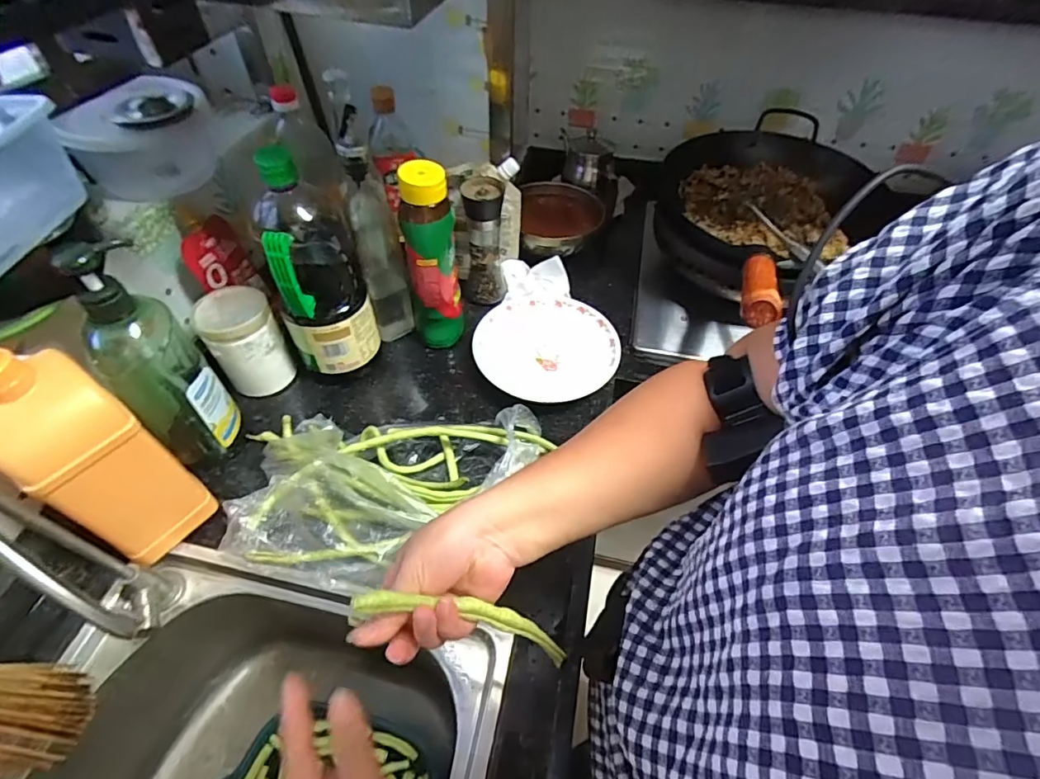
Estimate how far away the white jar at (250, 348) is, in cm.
63.5
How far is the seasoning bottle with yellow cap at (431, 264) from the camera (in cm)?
64.9
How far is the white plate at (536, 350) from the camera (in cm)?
70.8
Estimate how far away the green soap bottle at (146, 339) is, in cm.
50.0
